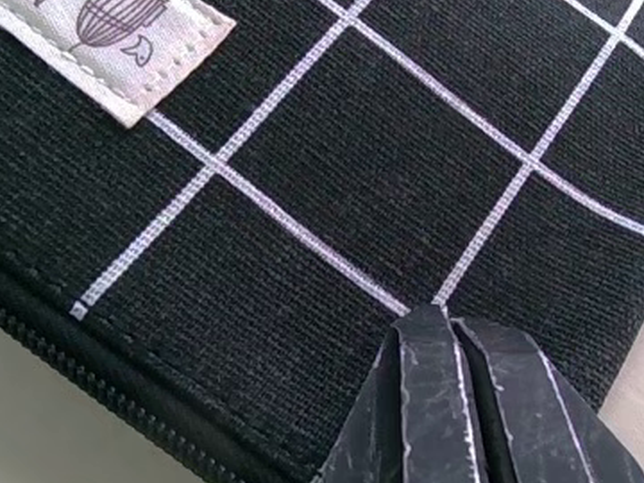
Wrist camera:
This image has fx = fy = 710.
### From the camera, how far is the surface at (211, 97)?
The camera is 0.111 metres from the surface at (211, 97).

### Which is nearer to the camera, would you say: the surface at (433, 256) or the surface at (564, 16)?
The surface at (433, 256), by the look of it.

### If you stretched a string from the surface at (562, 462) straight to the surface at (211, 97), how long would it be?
It comes to 0.075 metres.

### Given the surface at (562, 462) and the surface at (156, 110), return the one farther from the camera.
The more distant is the surface at (156, 110).

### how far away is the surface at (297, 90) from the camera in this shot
Its depth is about 0.114 metres.

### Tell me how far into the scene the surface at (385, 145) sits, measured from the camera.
Looks like 0.113 metres.

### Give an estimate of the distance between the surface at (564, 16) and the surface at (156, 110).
Roughly 0.075 metres.

